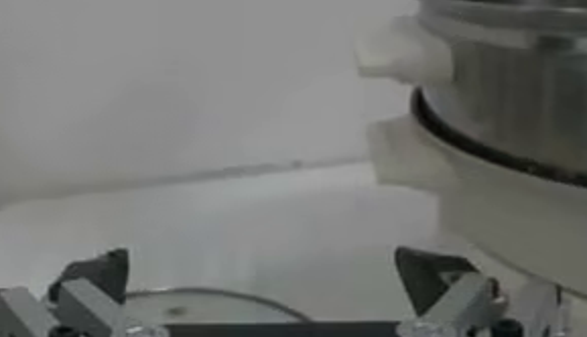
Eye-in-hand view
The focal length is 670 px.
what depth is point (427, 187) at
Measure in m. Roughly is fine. Depth: 0.36 m.
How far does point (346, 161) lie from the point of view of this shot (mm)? 722 mm or so.
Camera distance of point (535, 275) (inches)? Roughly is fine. It's roughly 13 in from the lens.
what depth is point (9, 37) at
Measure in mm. It's about 657 mm away.
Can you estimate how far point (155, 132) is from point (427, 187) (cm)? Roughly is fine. Roughly 41 cm.
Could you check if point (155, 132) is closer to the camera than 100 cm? Yes.
